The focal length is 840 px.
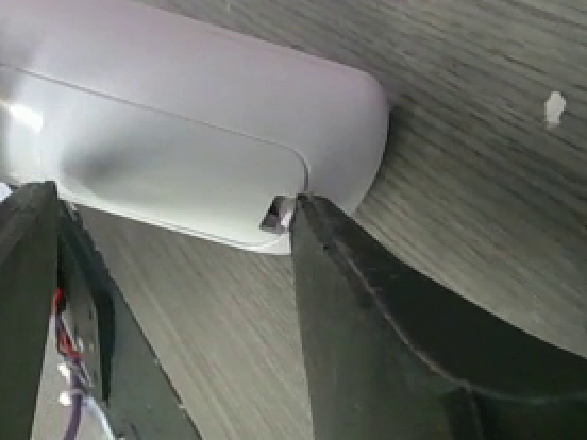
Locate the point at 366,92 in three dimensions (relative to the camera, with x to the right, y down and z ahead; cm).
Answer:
(1.3, -2.3, 15.0)

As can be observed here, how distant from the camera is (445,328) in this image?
0.090 m

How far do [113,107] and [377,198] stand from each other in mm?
59

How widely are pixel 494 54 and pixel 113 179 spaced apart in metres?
0.066

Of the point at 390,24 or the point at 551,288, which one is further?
the point at 390,24

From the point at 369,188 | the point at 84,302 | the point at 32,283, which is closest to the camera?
the point at 32,283

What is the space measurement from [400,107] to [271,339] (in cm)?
10.1

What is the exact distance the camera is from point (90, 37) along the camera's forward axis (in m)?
0.135

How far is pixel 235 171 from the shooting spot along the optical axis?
144 mm

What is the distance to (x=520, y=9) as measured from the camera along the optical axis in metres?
0.123

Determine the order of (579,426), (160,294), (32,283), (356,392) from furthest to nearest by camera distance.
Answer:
(160,294) → (32,283) → (356,392) → (579,426)

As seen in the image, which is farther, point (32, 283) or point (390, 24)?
point (390, 24)

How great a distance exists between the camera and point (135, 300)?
1.212ft

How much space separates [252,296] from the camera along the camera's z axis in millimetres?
243

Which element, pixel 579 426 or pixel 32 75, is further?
pixel 32 75

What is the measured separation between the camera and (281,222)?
0.154 meters

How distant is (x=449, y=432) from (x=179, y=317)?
0.254m

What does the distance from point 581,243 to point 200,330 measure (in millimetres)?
186

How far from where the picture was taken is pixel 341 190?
0.152 meters

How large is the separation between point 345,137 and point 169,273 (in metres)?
0.178

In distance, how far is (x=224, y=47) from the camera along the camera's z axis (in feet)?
0.469

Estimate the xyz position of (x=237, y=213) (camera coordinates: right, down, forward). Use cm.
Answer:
(-1.0, -0.1, 15.0)

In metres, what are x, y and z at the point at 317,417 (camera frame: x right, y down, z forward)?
(0.003, 0.028, 0.125)
